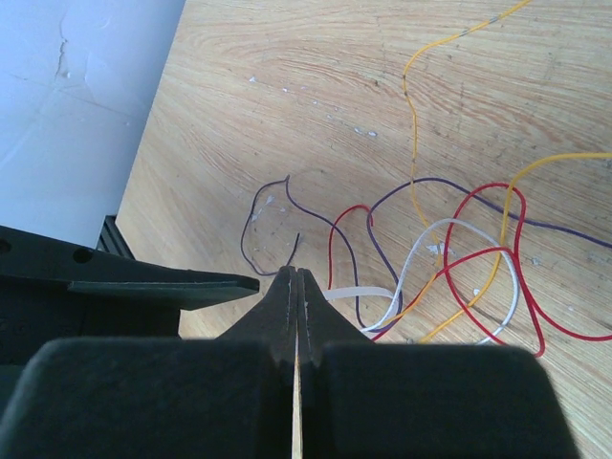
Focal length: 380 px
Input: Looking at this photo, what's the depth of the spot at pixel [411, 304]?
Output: Roughly 24.5cm
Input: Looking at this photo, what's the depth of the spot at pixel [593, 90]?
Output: Roughly 19.2cm
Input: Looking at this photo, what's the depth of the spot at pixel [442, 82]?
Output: Roughly 25.4cm
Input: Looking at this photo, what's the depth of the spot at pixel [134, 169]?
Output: Roughly 66.7cm
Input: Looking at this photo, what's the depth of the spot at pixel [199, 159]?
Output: Roughly 48.9cm
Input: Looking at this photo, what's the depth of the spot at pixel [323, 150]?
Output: Roughly 32.6cm
